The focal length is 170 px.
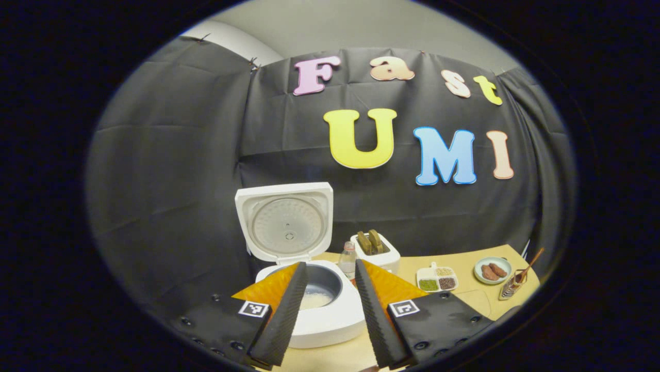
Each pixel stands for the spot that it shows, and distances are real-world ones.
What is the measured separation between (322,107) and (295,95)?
0.687 ft

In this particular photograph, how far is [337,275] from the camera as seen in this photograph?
0.402m

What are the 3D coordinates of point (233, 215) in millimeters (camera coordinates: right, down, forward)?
(-557, 173, 814)

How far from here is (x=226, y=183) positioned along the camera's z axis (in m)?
0.782

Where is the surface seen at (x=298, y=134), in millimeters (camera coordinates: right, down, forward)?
(-167, -328, 810)

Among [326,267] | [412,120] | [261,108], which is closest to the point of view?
[326,267]

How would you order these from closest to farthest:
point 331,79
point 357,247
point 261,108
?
point 357,247 → point 331,79 → point 261,108

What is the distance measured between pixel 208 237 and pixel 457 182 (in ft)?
4.235

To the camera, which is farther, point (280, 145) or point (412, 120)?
point (280, 145)

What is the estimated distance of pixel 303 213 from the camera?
43.6 centimetres

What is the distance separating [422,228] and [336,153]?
0.618 metres

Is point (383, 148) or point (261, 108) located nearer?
point (383, 148)

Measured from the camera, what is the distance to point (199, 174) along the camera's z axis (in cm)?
61.1

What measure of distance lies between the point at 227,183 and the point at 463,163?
125.2cm

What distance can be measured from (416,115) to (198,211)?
1.187 metres

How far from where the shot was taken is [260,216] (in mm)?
397

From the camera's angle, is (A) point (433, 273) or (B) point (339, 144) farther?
(B) point (339, 144)

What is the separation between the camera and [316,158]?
80.1 centimetres

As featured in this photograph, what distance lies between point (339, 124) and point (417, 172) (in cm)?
46.1

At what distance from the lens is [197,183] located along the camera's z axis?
599mm

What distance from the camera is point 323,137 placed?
78.2 cm

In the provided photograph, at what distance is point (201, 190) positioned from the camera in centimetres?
62.6

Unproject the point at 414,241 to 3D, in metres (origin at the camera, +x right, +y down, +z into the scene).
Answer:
(0.442, 0.310, 0.747)
